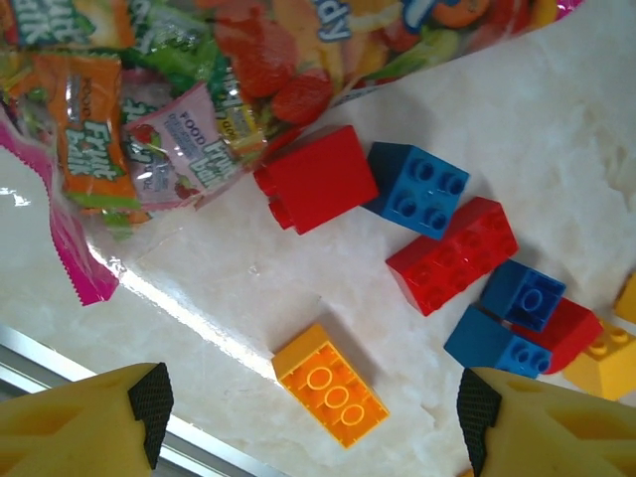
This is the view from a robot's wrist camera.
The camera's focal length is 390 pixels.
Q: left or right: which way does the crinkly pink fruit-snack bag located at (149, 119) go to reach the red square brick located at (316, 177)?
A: right
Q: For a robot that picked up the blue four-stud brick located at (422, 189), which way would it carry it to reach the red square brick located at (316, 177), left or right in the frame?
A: left
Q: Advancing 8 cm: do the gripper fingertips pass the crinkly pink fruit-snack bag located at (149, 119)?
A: yes
